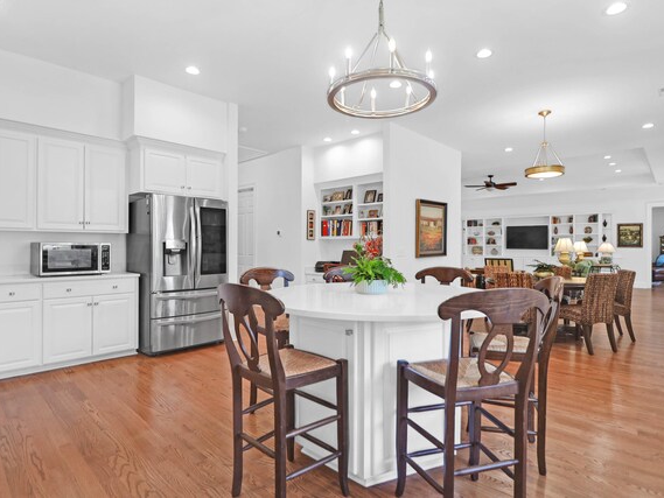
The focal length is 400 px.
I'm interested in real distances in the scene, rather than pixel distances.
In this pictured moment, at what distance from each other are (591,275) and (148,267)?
4634mm

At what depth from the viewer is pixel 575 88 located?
4.23 metres

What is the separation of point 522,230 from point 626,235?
8.68 feet

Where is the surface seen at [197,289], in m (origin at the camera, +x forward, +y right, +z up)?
(4.46, -1.48, -0.45)

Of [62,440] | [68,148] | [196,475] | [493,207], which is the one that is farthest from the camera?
[493,207]

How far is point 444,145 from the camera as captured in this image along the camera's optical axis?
21.5 ft

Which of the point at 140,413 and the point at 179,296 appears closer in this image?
the point at 140,413

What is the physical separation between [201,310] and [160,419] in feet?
6.21

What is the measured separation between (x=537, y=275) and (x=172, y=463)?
15.3 feet

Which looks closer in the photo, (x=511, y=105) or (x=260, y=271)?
(x=260, y=271)

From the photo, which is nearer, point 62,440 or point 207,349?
point 62,440

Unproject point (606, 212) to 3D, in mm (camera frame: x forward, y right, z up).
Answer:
(10903, 7637, 1007)

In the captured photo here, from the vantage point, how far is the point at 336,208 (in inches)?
267

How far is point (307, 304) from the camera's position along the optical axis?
1924 millimetres

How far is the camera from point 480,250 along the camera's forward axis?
13268mm

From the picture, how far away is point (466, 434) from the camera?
2444mm

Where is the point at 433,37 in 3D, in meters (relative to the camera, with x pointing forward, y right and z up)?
(3.28, 0.84, 1.75)

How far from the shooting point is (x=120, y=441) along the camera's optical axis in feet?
7.84

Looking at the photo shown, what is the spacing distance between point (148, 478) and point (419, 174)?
5.09m

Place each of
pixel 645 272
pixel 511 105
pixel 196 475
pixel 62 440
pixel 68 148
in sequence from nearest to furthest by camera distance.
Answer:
pixel 196 475
pixel 62 440
pixel 68 148
pixel 511 105
pixel 645 272

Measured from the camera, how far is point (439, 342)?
2.01 meters

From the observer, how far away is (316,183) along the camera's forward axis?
6712 mm

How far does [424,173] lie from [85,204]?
14.5 ft
